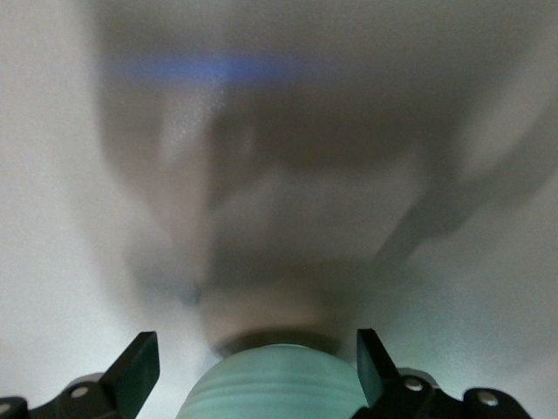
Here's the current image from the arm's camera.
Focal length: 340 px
The gripper-frame vertical offset from the gripper line to the paler mint-green bowl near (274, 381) comes out to 21 millimeters down.
